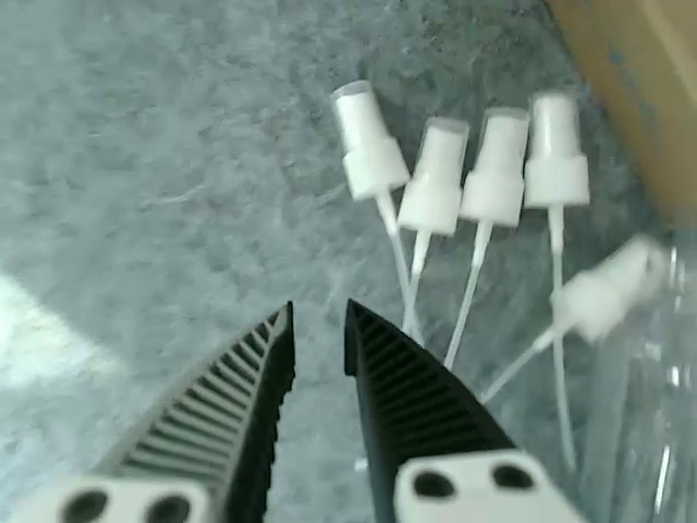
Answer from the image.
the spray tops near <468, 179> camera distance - 7.4 in
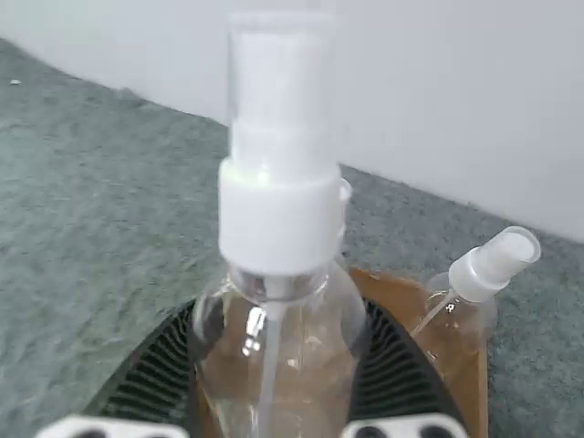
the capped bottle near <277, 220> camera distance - 3.4 in
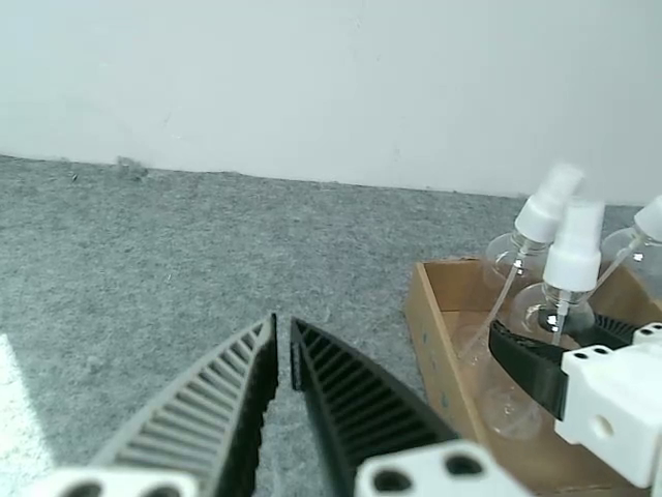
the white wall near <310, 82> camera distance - 16.2 in
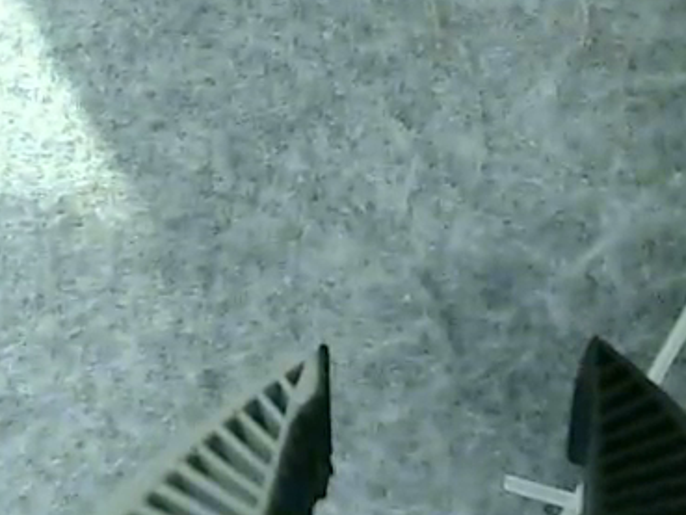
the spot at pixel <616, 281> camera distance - 6.8 in
